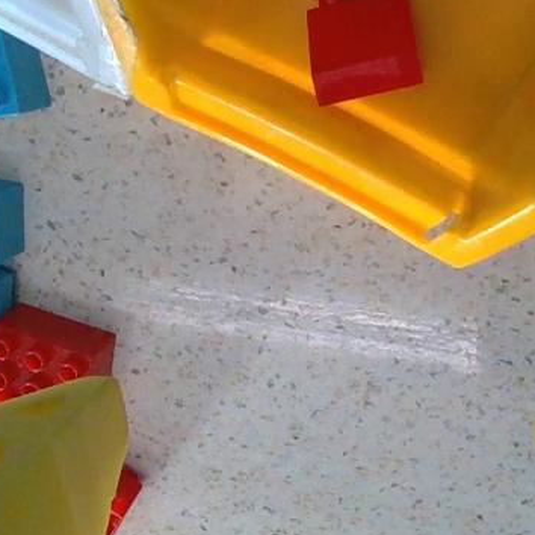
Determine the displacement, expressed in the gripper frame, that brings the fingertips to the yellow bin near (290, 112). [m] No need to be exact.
Left by 0.01 meters, up by 0.01 meters, forward by 0.10 meters.

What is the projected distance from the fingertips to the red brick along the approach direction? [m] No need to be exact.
0.12 meters.

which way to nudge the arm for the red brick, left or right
Left.

